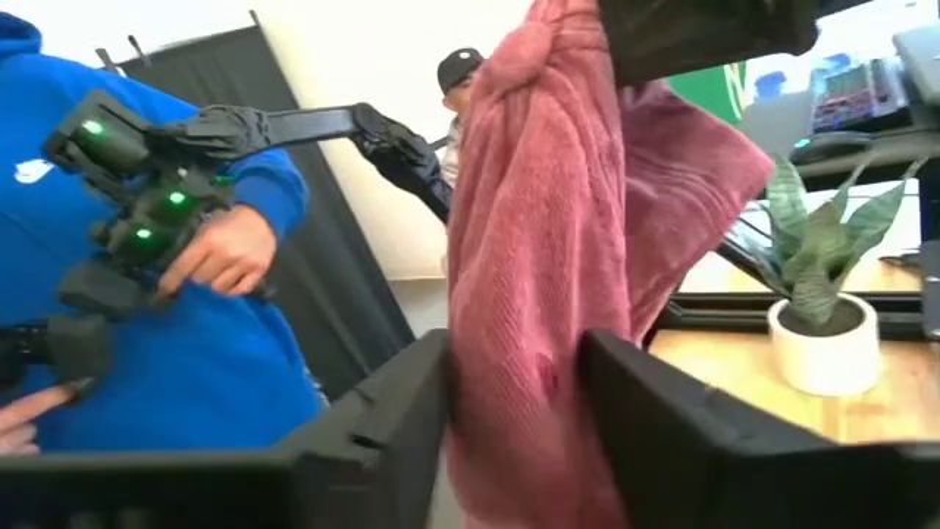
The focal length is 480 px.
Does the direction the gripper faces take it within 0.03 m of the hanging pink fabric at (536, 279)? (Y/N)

Y

